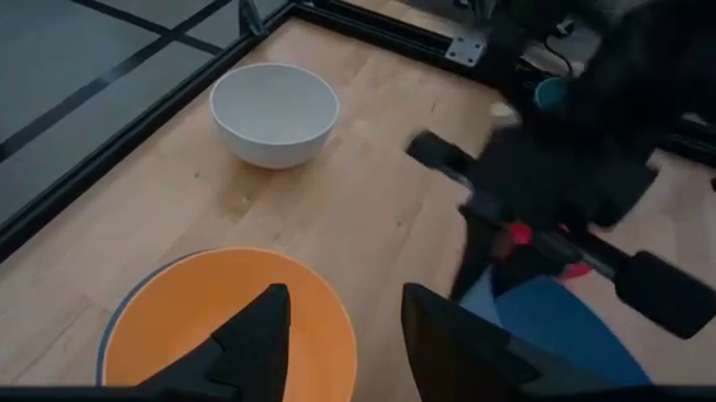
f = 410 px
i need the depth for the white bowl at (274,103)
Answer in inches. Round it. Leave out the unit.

21

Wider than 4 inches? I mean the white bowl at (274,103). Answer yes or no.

yes

